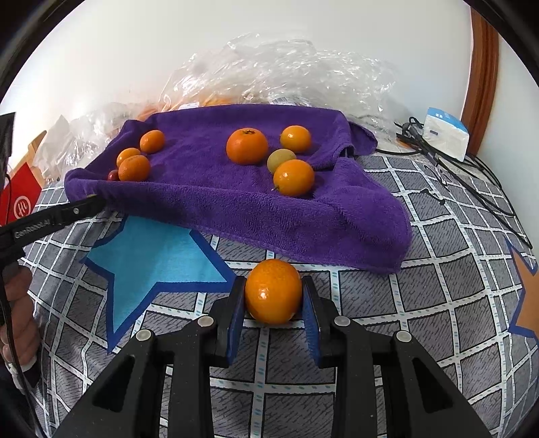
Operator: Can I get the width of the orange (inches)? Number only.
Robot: 1.1
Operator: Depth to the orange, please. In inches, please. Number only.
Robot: 3.8
